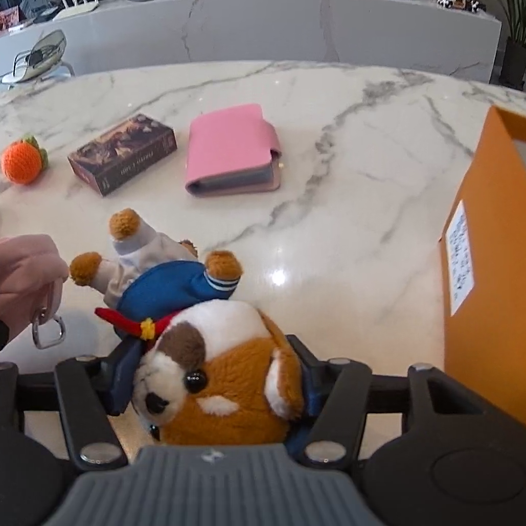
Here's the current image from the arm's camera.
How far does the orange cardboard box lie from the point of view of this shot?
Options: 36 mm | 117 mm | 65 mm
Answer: 117 mm
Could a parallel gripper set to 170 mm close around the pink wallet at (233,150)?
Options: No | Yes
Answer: Yes
